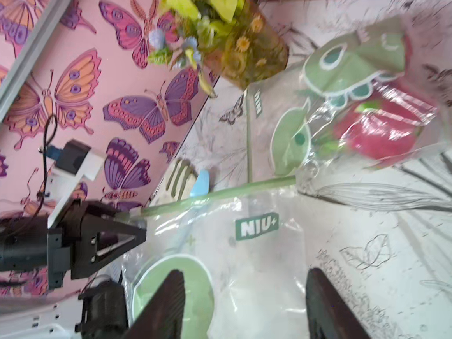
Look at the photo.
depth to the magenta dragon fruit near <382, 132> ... 12 in
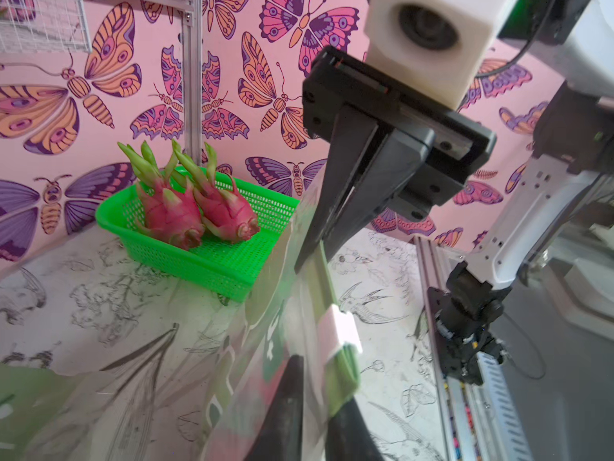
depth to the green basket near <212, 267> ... 16 in
